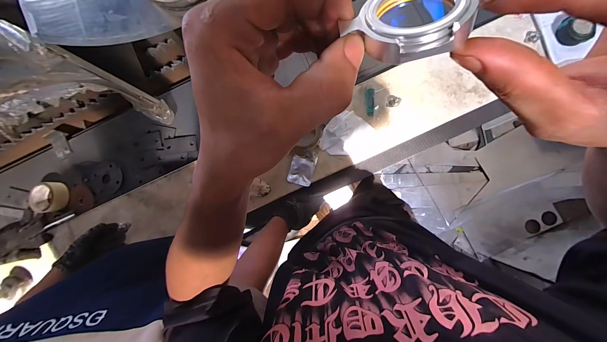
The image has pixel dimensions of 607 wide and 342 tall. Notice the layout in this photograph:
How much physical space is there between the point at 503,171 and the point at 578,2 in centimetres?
194.2

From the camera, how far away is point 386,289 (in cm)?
31.0

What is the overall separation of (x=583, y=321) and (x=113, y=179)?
1075 millimetres

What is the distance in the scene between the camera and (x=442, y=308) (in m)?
0.248

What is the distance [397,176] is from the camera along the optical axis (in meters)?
1.573

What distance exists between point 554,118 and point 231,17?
0.149 m

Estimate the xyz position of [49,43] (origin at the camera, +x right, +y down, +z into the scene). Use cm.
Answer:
(-41.7, -20.9, 42.2)

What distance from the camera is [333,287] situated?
0.336m

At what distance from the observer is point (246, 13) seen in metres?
0.111

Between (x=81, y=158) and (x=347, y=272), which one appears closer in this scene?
(x=347, y=272)

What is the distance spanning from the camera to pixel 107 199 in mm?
834

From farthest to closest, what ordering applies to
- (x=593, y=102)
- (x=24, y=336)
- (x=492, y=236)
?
(x=492, y=236) > (x=24, y=336) > (x=593, y=102)

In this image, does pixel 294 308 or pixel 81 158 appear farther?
pixel 81 158

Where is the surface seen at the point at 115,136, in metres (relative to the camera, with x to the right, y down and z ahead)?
(-0.607, -0.111, 0.833)

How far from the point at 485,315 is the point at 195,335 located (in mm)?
275

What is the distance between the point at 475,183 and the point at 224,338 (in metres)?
1.676

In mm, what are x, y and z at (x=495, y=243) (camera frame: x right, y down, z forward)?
(1229, 466, 1651)

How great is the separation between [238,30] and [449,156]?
5.590ft

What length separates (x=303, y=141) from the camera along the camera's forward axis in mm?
760

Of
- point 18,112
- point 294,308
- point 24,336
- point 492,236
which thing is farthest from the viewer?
point 492,236

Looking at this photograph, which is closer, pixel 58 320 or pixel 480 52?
pixel 480 52

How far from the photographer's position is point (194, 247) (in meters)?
0.231

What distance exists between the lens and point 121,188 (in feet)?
2.785
